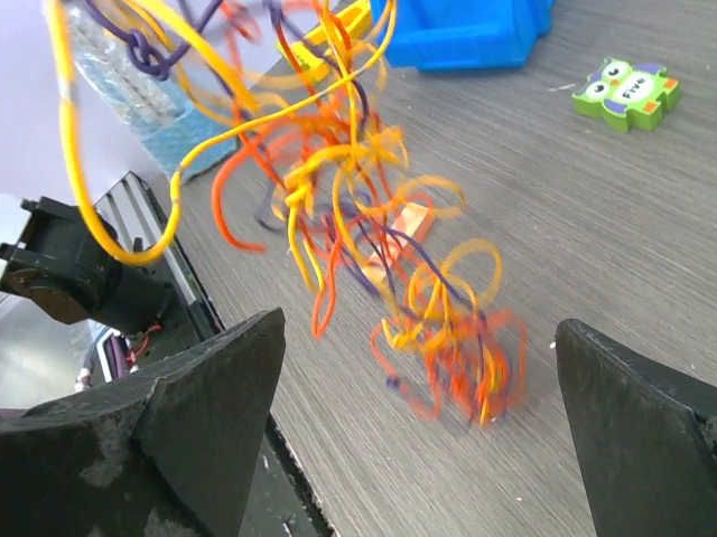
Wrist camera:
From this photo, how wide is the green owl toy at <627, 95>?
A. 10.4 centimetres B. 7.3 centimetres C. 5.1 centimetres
B
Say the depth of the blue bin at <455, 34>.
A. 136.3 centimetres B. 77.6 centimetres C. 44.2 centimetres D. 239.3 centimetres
C
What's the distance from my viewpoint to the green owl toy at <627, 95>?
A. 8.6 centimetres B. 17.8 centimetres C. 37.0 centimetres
C
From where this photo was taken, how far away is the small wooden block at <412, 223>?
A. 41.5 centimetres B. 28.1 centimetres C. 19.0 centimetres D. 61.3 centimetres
A
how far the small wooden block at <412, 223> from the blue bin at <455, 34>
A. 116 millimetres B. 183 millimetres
B
